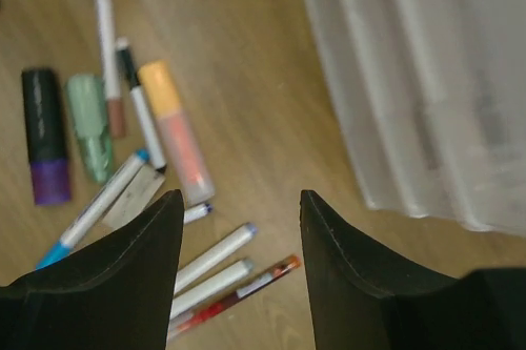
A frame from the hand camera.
the green highlighter max extent:
0.086m
the green highlighter observed depth:
0.320m
the green highlighter width across:
0.025m
viewer distance to the blue-tipped white pen seen at (115, 185):
0.324m
